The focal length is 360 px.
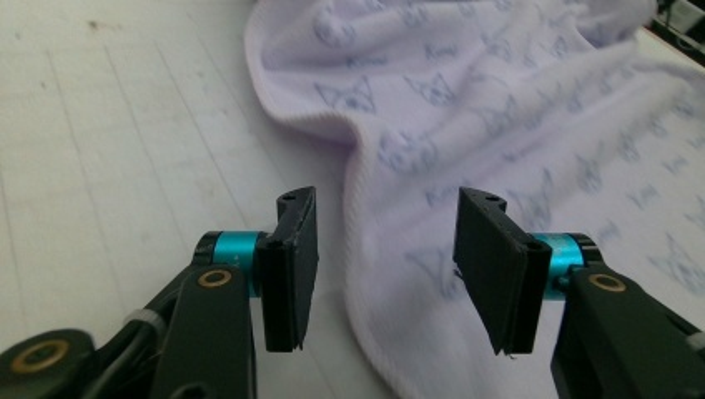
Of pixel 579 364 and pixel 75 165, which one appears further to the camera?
pixel 75 165

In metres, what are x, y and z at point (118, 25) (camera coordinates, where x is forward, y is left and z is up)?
(0.163, 0.107, 0.079)

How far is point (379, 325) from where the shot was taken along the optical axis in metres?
0.093

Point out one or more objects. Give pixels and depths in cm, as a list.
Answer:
- towel (499, 108): 18.1 cm

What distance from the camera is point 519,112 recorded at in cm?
18.9

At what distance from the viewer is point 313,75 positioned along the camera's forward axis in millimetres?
167

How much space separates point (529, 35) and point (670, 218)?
0.466ft

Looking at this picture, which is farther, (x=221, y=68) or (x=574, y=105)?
(x=574, y=105)

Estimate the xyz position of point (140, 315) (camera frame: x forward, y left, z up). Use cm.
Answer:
(6.4, 3.8, -2.1)

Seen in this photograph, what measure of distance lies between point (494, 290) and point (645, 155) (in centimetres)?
20.9

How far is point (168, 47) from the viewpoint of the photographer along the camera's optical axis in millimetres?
164

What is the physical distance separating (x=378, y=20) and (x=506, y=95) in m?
0.077

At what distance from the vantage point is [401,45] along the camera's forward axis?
0.191 m

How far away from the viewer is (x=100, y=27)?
0.159 metres

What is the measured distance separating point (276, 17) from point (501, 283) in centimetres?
15.4

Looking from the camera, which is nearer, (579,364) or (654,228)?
(579,364)

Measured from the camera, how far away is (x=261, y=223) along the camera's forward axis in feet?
0.405

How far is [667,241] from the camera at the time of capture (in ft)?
0.583
